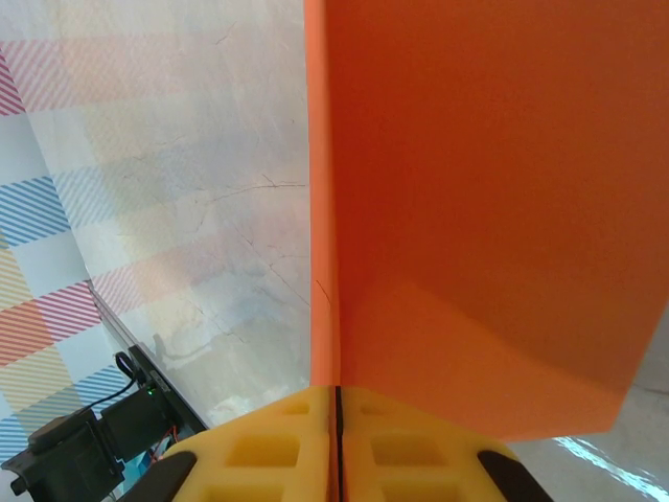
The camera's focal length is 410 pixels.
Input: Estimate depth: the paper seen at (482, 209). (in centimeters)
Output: 9.1
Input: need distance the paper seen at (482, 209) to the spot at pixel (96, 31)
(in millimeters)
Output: 246
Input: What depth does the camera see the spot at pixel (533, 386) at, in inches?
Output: 3.8
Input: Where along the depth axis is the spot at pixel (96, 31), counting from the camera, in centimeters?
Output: 23.0
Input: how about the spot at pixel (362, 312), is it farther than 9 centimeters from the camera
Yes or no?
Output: yes
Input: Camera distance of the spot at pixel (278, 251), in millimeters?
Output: 167
